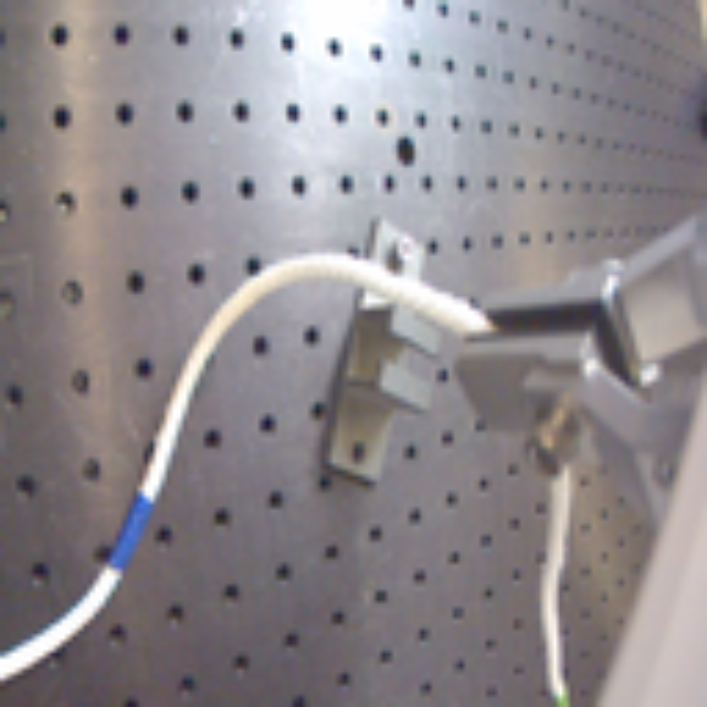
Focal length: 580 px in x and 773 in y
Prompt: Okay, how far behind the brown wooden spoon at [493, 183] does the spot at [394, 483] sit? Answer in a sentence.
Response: I can't spot any brown wooden spoon.

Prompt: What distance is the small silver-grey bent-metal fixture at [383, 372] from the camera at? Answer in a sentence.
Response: It's roughly 23.7 cm from the lens.

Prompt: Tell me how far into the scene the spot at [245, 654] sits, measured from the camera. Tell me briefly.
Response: Roughly 23.3 cm from the viewpoint.

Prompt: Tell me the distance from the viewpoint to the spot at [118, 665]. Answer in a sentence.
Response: It's about 20.2 cm away.

